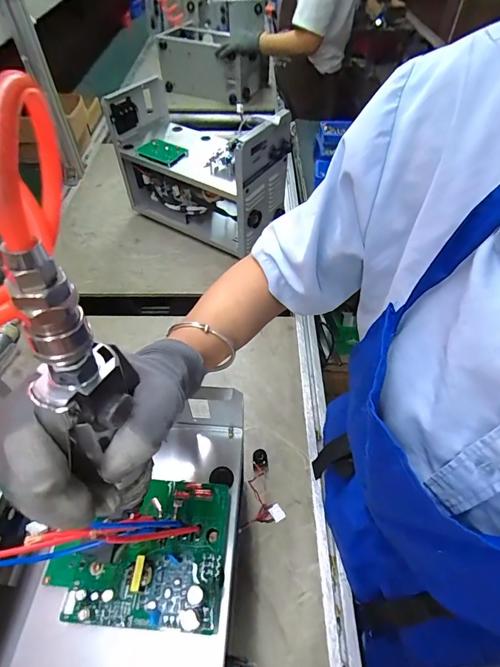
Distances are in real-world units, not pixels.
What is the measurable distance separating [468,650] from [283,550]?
0.241 metres

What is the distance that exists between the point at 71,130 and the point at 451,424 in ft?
4.399

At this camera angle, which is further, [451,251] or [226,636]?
[226,636]

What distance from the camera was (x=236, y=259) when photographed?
830 mm

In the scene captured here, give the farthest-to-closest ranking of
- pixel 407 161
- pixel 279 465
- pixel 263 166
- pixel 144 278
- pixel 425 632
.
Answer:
pixel 144 278
pixel 263 166
pixel 279 465
pixel 425 632
pixel 407 161

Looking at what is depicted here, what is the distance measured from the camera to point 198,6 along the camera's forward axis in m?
1.731

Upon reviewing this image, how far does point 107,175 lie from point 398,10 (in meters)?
2.188

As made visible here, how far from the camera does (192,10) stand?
168.6 cm

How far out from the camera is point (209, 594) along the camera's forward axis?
321 millimetres

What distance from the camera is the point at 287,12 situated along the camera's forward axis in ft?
3.870

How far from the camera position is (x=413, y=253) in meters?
0.241

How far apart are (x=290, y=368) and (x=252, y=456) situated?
18.0 centimetres

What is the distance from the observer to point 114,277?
32.60 inches

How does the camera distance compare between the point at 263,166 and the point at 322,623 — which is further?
the point at 263,166

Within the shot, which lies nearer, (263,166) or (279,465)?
(279,465)

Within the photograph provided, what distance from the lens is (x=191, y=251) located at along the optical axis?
0.881 m

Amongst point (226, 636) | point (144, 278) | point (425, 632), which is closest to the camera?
point (226, 636)

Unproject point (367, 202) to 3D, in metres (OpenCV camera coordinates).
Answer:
(0.083, -0.092, 0.257)

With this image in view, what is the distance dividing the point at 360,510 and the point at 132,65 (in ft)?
6.945

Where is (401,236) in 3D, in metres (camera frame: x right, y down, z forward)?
(0.111, -0.071, 0.268)

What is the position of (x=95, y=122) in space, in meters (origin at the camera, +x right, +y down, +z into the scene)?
(-0.535, -0.729, 1.267)

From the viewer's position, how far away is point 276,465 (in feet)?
1.908

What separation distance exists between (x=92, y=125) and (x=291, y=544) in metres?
1.384
